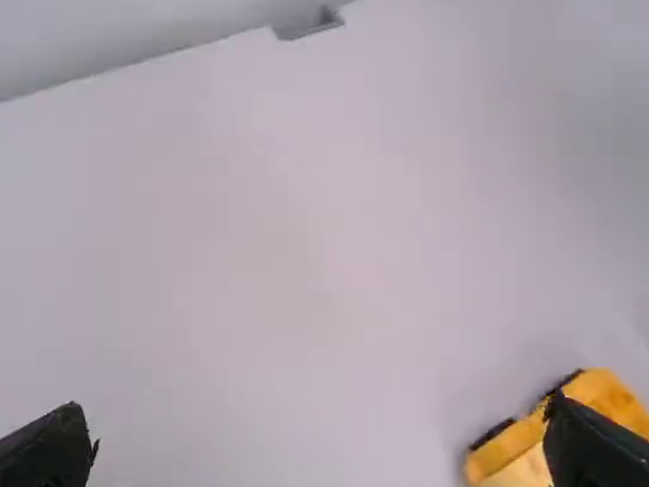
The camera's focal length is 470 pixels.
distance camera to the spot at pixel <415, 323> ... 27.7 centimeters
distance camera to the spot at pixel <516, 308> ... 28.2 centimeters
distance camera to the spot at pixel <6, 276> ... 29.2 centimeters
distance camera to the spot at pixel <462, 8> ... 45.6 centimeters
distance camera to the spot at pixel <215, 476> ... 23.0 centimeters
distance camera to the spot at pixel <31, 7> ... 36.6 centimeters
